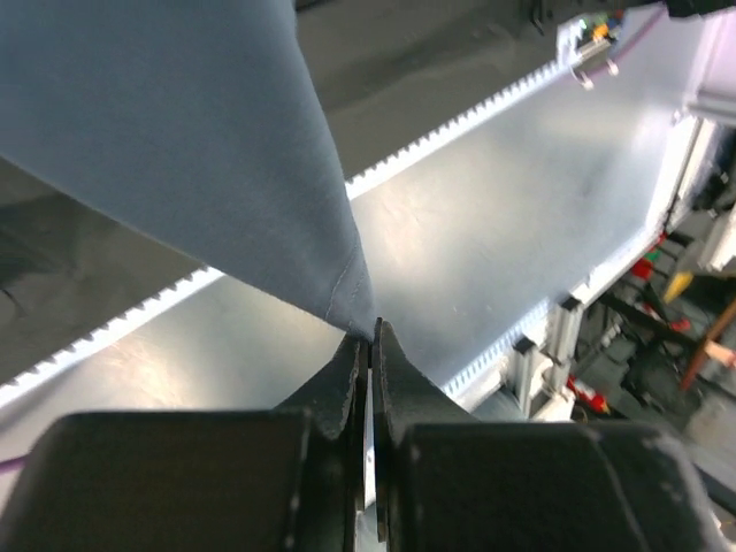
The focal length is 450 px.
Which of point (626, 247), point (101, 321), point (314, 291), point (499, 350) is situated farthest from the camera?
point (626, 247)

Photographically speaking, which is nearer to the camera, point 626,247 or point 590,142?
point 590,142

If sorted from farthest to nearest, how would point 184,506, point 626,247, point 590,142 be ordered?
point 626,247, point 590,142, point 184,506

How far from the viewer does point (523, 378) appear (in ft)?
2.315

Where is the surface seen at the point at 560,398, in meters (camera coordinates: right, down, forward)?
(0.361, 0.234, 0.869)

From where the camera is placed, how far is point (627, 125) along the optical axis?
1.863 ft

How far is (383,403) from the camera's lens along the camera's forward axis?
0.084 m

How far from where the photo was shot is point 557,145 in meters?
0.484

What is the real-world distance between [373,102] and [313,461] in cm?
30.0

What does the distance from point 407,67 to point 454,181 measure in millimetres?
121

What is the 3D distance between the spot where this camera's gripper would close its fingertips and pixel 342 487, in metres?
0.096

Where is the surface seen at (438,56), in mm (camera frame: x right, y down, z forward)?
(46, -160, 323)

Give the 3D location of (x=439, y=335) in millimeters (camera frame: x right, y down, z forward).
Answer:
(76, 66, 521)

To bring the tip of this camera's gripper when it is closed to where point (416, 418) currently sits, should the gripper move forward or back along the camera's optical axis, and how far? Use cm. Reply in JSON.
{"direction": "back", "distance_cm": 7.4}

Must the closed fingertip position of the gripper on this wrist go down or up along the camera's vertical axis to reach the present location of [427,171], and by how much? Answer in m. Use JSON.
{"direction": "up", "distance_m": 0.107}

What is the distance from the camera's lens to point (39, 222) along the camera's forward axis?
218mm

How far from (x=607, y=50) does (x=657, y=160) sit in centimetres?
30.8

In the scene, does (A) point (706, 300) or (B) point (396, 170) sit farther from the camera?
(A) point (706, 300)

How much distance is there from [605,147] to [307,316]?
0.436 m

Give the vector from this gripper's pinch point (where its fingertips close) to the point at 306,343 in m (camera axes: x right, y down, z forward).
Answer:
(-0.056, 0.037, 0.234)

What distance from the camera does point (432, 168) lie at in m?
0.378

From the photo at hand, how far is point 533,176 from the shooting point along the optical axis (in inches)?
18.97

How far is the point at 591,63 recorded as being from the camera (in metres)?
0.449

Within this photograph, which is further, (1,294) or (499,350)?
(499,350)

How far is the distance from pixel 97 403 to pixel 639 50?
0.617 meters

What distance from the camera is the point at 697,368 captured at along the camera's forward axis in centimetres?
337.8

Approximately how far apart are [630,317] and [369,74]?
4234mm
